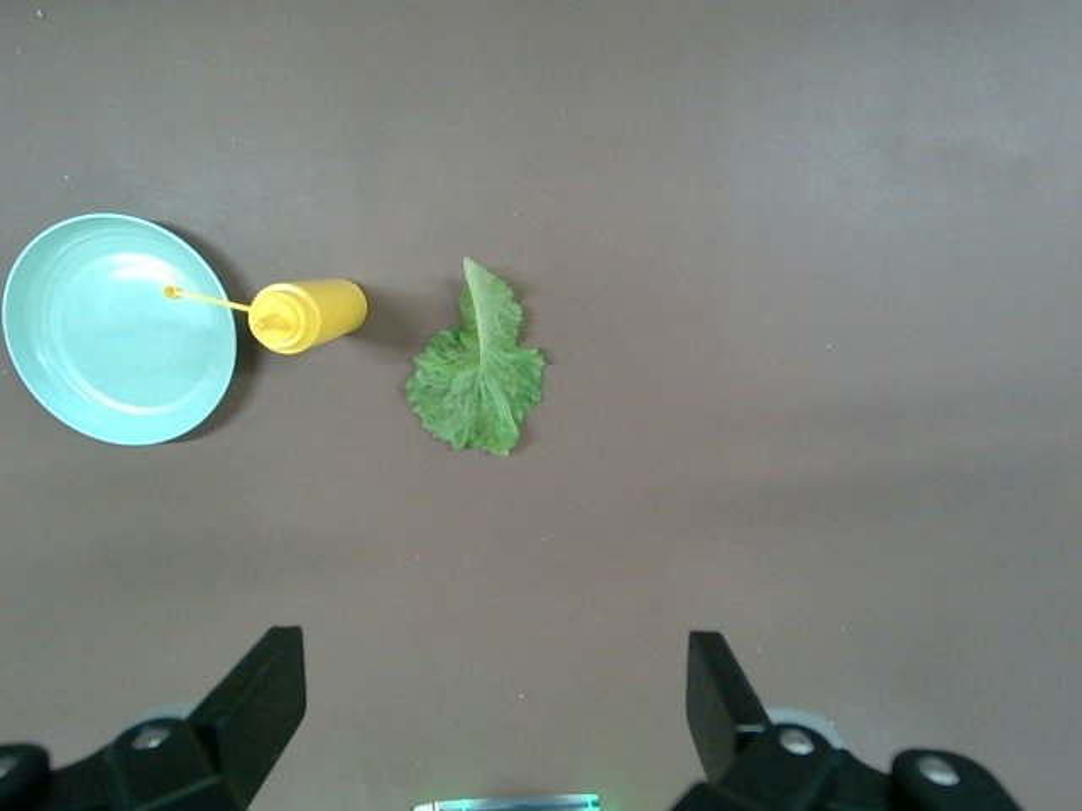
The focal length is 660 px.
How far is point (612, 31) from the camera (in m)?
0.532
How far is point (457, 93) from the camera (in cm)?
54.2
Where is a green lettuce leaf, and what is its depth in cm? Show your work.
Position in the image: (475, 384)
Opposite edges: (446, 441), (515, 303)
Apparent span = √((515 - 446)² + (441 - 303)²) = 154 px
Physical span ≈ 14.0 cm
Distance from the camera = focal length × physical span / apparent span = 660 × 14.0 / 154 = 60.0 cm
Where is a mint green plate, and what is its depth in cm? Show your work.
Position in the image: (129, 364)
Opposite edges: (32, 241), (207, 417)
Apparent span = √((207 - 32)² + (417 - 241)²) = 248 px
Physical span ≈ 20.0 cm
Distance from the camera = focal length × physical span / apparent span = 660 × 20.0 / 248 = 53.2 cm
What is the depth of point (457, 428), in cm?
59.2
